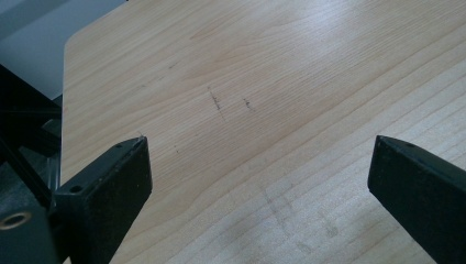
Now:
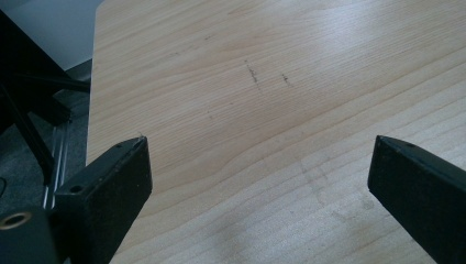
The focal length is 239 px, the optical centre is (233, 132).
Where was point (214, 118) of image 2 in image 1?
[181, 152]
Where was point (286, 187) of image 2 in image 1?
[252, 220]
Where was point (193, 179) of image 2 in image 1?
[163, 220]
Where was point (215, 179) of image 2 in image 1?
[184, 218]
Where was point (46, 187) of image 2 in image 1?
hidden
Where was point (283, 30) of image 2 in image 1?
[243, 51]
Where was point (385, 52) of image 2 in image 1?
[341, 65]
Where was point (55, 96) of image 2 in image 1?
[44, 127]
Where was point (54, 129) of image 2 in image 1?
[47, 160]
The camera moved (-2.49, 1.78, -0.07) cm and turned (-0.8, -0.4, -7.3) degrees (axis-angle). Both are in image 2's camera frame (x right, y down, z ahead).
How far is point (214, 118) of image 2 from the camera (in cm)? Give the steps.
Same point in image 1: (181, 152)
Lens distortion: small
Corrected for the turn = (181, 152) rotated by (0.8, 0.4, 7.3) degrees = (181, 142)
Parallax in x = 181 - 214 = -33 px
Pixels from centre = 181 - 233 = -52 px
Depth = (focal length * move right - pixels from centre * move ahead) / parallax = (239 * (-2.49) - (-52) * (-0.07)) / (-33) = (-595.11 - 3.64) / (-33) = -598.75 / (-33) = 18.1 cm
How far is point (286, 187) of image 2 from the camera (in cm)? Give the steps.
Same point in image 1: (252, 220)
Lens distortion: small
Corrected for the turn = (252, 220) rotated by (0.8, 0.4, 7.3) degrees = (243, 218)
Parallax in x = 243 - 286 = -43 px
Pixels from centre = 243 - 233 = 10 px
Depth = (focal length * move right - pixels from centre * move ahead) / parallax = (239 * (-2.49) - 10 * (-0.07)) / (-43) = (-595.11 - (-0.7)) / (-43) = -594.41 / (-43) = 13.8 cm
